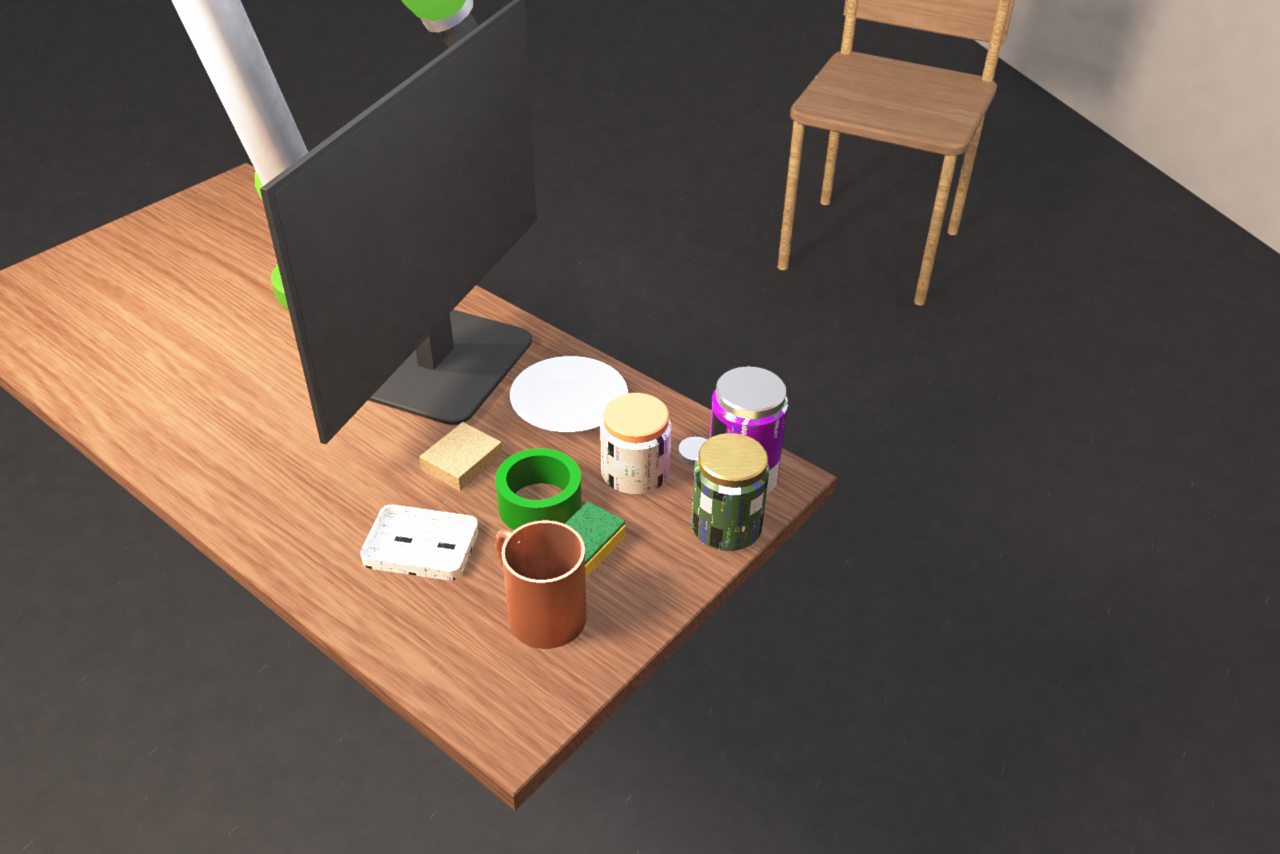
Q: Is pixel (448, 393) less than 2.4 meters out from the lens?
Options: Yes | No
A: Yes
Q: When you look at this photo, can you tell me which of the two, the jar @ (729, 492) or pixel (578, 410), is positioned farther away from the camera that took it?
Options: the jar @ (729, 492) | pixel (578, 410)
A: pixel (578, 410)
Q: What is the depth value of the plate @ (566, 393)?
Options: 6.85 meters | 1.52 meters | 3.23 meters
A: 1.52 meters
